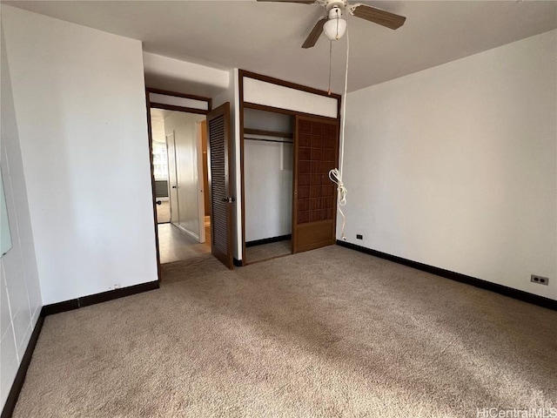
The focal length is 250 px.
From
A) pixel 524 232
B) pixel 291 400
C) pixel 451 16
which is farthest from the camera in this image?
pixel 524 232

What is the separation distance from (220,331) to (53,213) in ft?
5.95

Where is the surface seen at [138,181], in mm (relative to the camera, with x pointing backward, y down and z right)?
(-2633, -284, -1448)

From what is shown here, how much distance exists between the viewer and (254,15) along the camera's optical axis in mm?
2088

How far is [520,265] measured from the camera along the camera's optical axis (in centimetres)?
260

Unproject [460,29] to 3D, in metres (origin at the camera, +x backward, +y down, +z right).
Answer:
(-2.27, -1.61, 1.63)

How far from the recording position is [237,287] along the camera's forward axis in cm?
288

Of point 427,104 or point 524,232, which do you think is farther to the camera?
point 427,104

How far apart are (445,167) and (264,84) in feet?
8.33

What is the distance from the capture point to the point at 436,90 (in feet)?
10.2

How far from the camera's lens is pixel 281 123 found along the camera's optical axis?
14.8 feet

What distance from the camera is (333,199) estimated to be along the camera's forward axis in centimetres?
448

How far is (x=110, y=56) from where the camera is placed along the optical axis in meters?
2.38

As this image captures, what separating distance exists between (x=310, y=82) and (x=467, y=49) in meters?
1.82

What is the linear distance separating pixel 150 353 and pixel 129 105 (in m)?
2.24

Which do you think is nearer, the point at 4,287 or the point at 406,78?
the point at 4,287

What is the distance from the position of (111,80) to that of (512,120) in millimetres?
3955

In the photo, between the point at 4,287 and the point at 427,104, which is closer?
the point at 4,287

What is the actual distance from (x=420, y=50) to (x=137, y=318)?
384 centimetres

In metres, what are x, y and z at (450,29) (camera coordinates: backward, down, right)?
(-2.27, -1.61, 1.54)

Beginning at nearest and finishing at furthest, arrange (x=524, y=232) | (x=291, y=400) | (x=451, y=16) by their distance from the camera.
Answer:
(x=291, y=400)
(x=451, y=16)
(x=524, y=232)

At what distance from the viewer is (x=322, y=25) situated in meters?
1.90

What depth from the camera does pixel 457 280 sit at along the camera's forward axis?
3059mm
